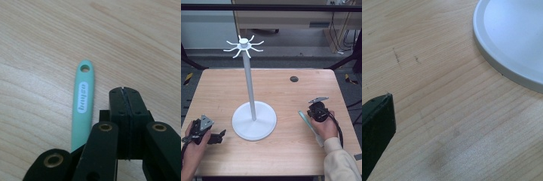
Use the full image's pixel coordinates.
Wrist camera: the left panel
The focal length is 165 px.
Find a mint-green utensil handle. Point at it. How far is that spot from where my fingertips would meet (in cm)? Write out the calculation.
Where the fingertips would meet: at (122, 99), depth ~ 11.2 cm
Mint-green utensil handle: at (83, 102), depth ~ 12.3 cm
Ahead = object depth - fingertip depth = 12.3 - 11.2 = 1.1 cm
Right of the fingertips ~ -2.8 cm
Down from the fingertips ~ 0.3 cm
Straight-line distance = sqrt(ahead**2 + right**2 + down**2) = sqrt(1.1**2 + (-2.8)**2 + 0.3**2) = 3.0 cm
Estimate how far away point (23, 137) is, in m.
0.117
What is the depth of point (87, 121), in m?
0.120
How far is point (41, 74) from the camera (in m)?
0.135
